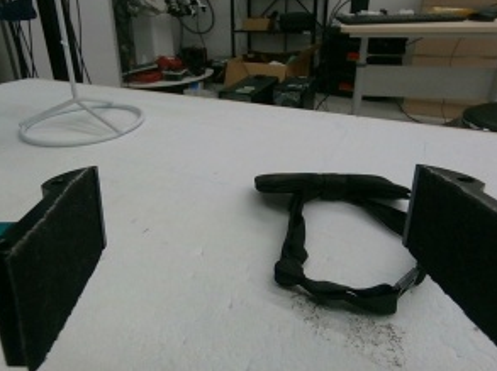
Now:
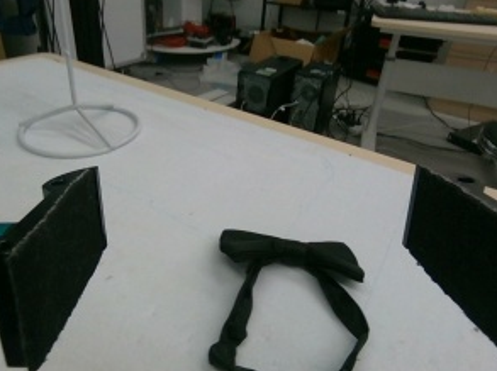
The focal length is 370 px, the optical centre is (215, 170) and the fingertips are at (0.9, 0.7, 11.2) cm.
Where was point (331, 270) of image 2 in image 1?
[374, 197]
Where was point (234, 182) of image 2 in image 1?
[252, 145]
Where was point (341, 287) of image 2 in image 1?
[390, 206]
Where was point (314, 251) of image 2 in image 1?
[354, 180]
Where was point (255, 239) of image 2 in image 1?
[292, 176]
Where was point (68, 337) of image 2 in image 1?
[116, 281]
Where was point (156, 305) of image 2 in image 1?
[204, 246]
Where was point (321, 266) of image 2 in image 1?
[364, 193]
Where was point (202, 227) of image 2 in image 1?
[231, 182]
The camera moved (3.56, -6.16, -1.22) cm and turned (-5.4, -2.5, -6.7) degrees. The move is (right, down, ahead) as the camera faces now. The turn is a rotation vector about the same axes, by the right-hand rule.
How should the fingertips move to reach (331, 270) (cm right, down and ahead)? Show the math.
Match in image 1: (374, 197)
Lens distortion: small
With the camera's turn undone = (374, 197) rotated by (5.4, 2.5, 6.7) degrees = (390, 182)
Parallax in y = 182 − 270 = -88 px
Pixels from centre = 182 − 170 = 12 px
Depth = (focal length × move down − pixels from centre × move ahead) / parallax = (370 × (-6.16) − 12 × (-1.22)) / (-88) = (-2279.2 − (-14.64)) / (-88) = -2264.56 / (-88) = 25.7 cm
Right of the camera = (x − centre x) × depth / focal length = (331 − 215) × 25.7 / 370 = 8.1 cm
Down from the camera = (y − centre y) × depth / focal length = (270 − 170) × 25.7 / 370 = 6.9 cm
Offset = (right, down, depth) − fingertips = (8.1, 6.9, 25.7) − (0.9, 0.7, 11.2) = (7.2, 6.2, 14.5) cm
Between the fingers? no
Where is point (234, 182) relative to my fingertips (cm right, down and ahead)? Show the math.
Match in image 1: (252, 145)
Lens distortion: small
With the camera's turn undone = (252, 145) rotated by (5.4, 2.5, 6.7) degrees = (274, 115)
Parallax in y = 115 − 182 = -67 px
Pixels from centre = 115 − 170 = -55 px
Depth = (focal length × move down − pixels from centre × move ahead) / parallax = (370 × (-6.16) − (-55) × (-1.22)) / (-67) = (-2279.2 − 67.1) / (-67) = -2346.3 / (-67) = 35.0 cm
Right of the camera = (x − centre x) × depth / focal length = (234 − 215) × 35.0 / 370 = 1.8 cm
Down from the camera = (y − centre y) × depth / focal length = (182 − 170) × 35.0 / 370 = 1.1 cm
Offset = (right, down, depth) − fingertips = (1.8, 1.1, 35.0) − (0.9, 0.7, 11.2) = (0.9, 0.4, 23.8) cm
Between the fingers? no
